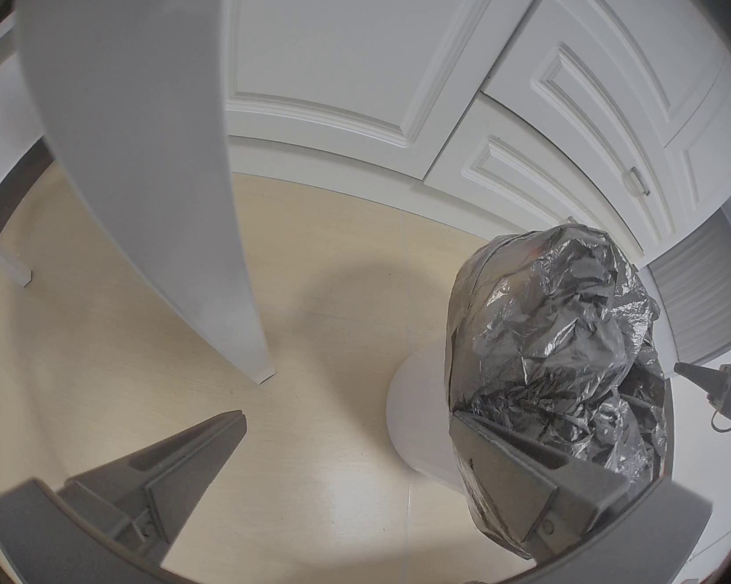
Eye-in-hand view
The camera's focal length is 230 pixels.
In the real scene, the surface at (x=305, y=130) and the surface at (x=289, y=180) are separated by 11cm, point to point.
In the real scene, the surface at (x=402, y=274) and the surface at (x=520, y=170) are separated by 29cm, point to point.
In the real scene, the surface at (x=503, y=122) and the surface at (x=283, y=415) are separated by 50cm, point to point.
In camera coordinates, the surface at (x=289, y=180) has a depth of 40cm.
